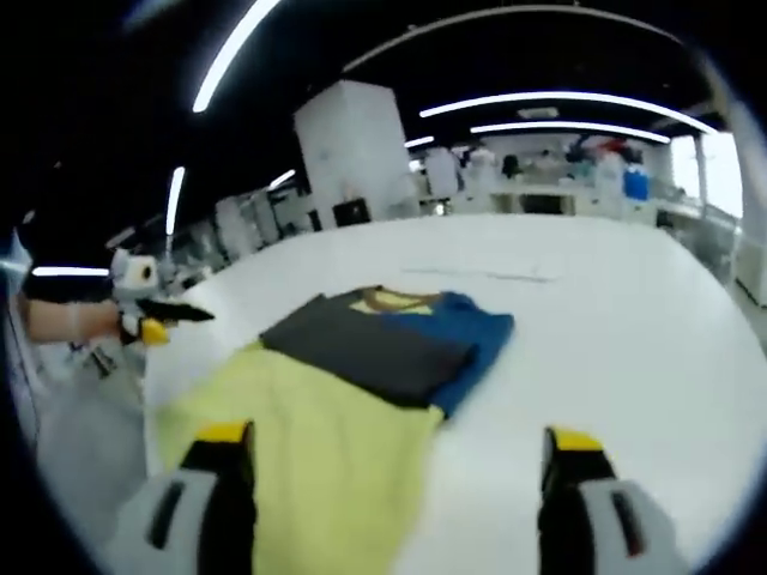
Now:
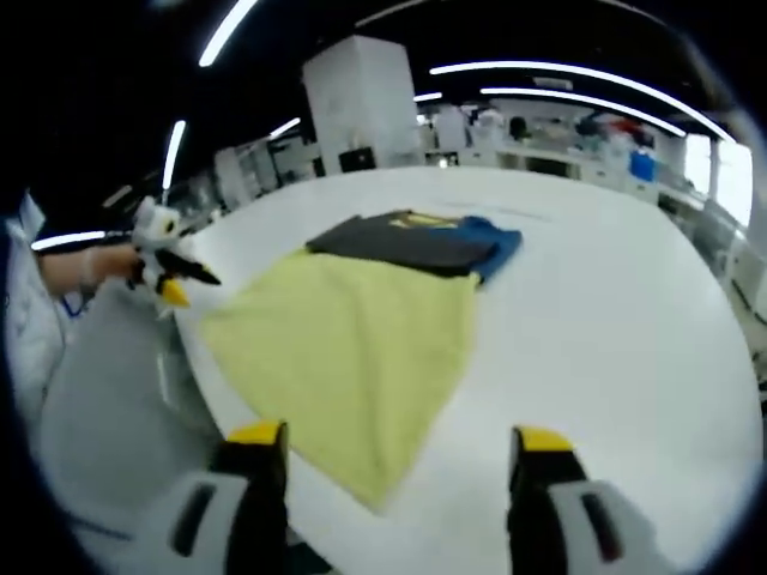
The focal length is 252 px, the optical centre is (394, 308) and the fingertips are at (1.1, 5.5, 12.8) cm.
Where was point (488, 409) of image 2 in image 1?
out of view
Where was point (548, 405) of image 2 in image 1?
out of view
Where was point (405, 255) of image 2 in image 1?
[355, 369]
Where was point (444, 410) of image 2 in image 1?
out of view
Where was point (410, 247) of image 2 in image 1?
[364, 353]
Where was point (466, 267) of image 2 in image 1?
[428, 394]
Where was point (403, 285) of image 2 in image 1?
[350, 416]
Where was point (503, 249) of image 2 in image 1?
[485, 351]
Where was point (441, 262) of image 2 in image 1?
[396, 385]
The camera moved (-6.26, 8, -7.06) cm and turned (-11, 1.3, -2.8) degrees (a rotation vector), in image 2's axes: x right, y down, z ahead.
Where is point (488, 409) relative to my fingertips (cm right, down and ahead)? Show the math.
Match in image 1: out of view, so can't triangulate
Estimated depth ≈ 15.7 cm
Right of the camera ≈ 6.5 cm
Down from the camera ≈ 7.0 cm
From the fingertips = (right, down, depth) - fingertips = (6.5, 7.0, 15.7) - (1.1, 5.5, 12.8) = (5.4, 1.5, 2.9) cm
Between the fingers? no
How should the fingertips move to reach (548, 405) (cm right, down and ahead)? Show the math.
Match in image 1: out of view, so can't triangulate
Estimated depth ≈ 14.6 cm
Right of the camera ≈ 11.0 cm
Down from the camera ≈ 6.9 cm
From the fingertips = (right, down, depth) - fingertips = (11.0, 6.9, 14.6) - (1.1, 5.5, 12.8) = (9.9, 1.4, 1.8) cm
Between the fingers? no
